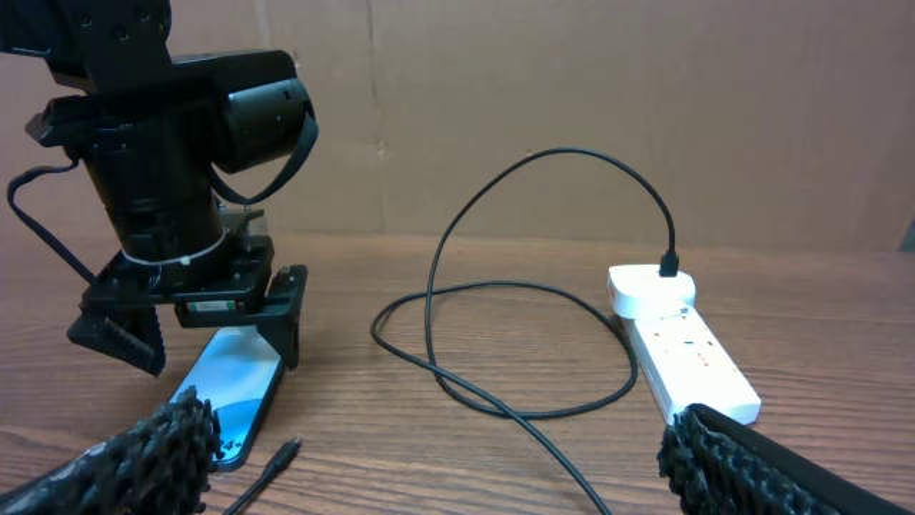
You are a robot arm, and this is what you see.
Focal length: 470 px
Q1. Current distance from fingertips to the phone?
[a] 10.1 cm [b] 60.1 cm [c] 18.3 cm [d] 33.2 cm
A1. [d] 33.2 cm

